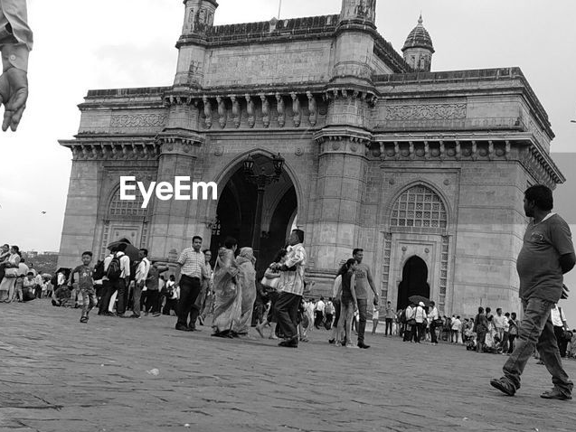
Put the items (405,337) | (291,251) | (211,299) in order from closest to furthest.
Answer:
(291,251) → (211,299) → (405,337)

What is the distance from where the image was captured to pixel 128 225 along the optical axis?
35006mm

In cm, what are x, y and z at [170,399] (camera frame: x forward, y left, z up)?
(362, 55, -86)

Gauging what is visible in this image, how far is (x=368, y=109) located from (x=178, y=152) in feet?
27.4

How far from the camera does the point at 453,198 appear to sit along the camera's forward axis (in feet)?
95.5

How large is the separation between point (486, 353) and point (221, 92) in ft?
53.4

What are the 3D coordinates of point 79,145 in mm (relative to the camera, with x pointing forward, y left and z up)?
(36802, 10071, 3384)

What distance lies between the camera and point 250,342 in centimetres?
1168

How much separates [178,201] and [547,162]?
15.3 meters

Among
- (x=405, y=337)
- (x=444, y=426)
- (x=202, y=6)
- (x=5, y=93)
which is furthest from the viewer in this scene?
(x=202, y=6)

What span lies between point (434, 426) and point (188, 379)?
1.69 m

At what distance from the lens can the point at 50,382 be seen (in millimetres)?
3809

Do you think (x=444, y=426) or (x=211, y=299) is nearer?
(x=444, y=426)

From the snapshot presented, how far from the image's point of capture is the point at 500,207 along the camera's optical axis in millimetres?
28083

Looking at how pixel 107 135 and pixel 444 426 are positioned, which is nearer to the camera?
pixel 444 426

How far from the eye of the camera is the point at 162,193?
32871 millimetres

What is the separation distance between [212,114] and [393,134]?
8.09 m

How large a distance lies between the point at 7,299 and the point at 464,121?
1735 centimetres

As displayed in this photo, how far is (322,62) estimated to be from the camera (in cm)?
3163

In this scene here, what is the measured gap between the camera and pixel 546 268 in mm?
6778

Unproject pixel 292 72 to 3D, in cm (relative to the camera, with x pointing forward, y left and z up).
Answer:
(3219, -18, 603)

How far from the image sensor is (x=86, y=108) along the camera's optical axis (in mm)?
37176

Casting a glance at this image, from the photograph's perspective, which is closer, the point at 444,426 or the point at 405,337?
the point at 444,426
